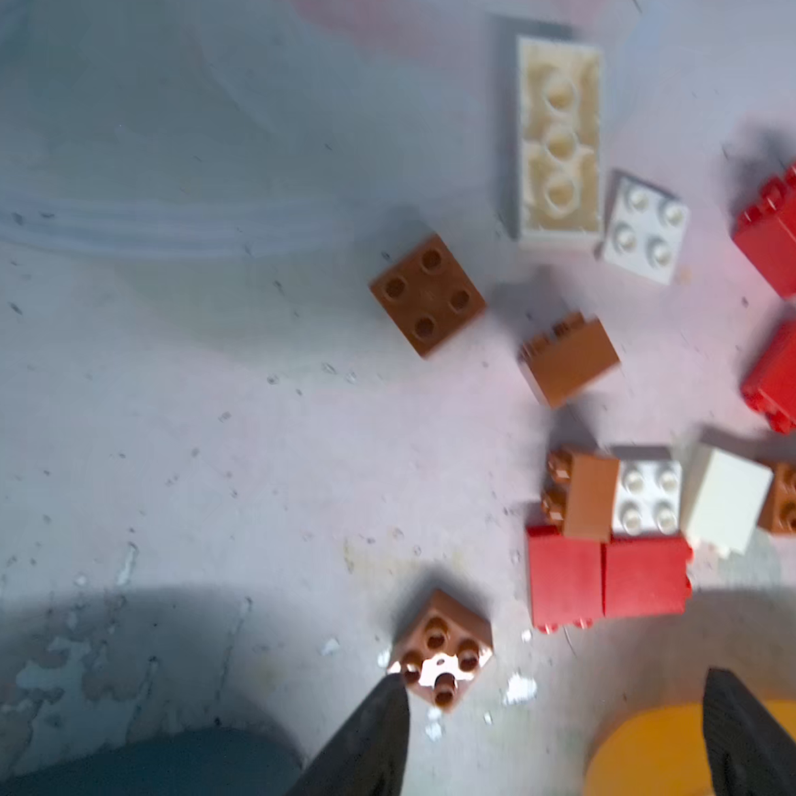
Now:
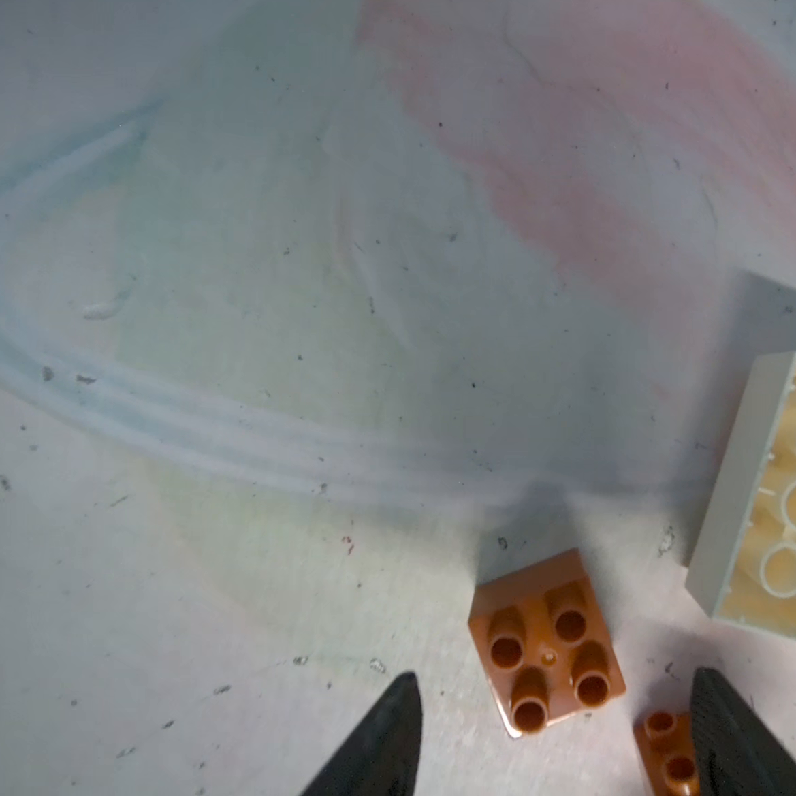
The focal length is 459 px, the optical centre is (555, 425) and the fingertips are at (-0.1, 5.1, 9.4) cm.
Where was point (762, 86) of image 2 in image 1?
out of view
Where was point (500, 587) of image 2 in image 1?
[389, 277]
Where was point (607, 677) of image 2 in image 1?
[470, 292]
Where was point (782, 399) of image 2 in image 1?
[521, 80]
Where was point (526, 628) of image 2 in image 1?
[405, 272]
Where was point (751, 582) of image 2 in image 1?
[544, 211]
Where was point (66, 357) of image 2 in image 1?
[27, 201]
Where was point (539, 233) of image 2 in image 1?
[338, 22]
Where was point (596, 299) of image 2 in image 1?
[393, 61]
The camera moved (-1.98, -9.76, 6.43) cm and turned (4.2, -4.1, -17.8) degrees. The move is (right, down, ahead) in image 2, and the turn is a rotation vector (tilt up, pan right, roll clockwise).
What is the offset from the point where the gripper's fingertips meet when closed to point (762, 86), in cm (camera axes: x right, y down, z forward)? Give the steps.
Match in image 1: out of view, so can't triangulate
Depth by eye ~ 12.5 cm
Right of the camera ~ 5.7 cm
Down from the camera ~ -8.7 cm
Offset = (right, down, depth) - fingertips = (5.7, -8.7, 12.5) - (-0.1, 5.1, 9.4) = (5.8, -13.8, 3.1) cm
Between the fingers? no
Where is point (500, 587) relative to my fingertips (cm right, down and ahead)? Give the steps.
Match in image 1: (389, 277)
Lens distortion: small
Without the rotation = (389, 277) rotated by (-4.2, 4.1, 17.8) degrees = (474, 279)
Shift in y = 279 - 587 = -308 px
Pixels from centre = 279 - 425 = -146 px
Depth = (focal length * move down - pixels from centre * move ahead) / shift = (459 * (-9.76) - (-146) * 6.43) / (-308) = (-4479.84 - (-938.78)) / (-308) = -3541.06 / (-308) = 11.5 cm
Right of the camera ~ -1.4 cm
Down from the camera ~ 3.8 cm
Offset = (right, down, depth) - fingertips = (-1.4, 3.8, 11.5) - (-0.1, 5.1, 9.4) = (-1.3, -1.3, 2.1) cm
Between the fingers? no
